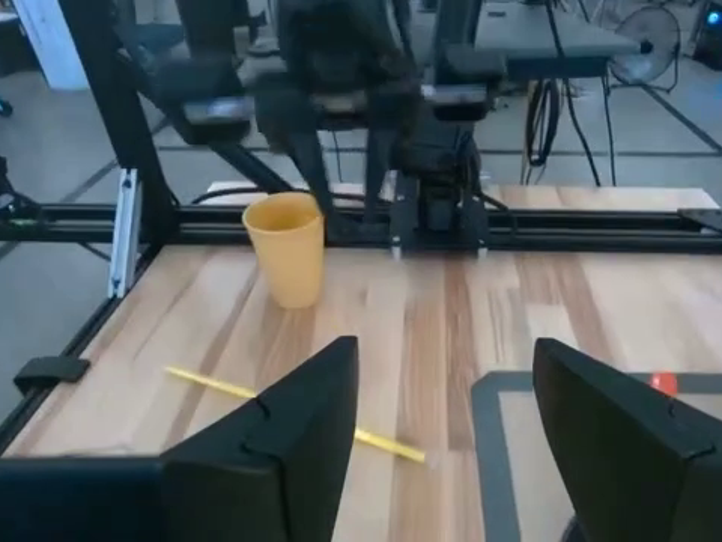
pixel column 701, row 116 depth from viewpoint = 3228 millimeters
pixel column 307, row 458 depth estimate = 69 millimeters
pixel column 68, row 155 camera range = 2984 millimeters
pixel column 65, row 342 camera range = 539 millimeters
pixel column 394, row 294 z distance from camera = 550 millimeters
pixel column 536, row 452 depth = 378 millimeters
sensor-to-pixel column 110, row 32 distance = 510 millimeters
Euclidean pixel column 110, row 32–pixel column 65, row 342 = 322 millimeters
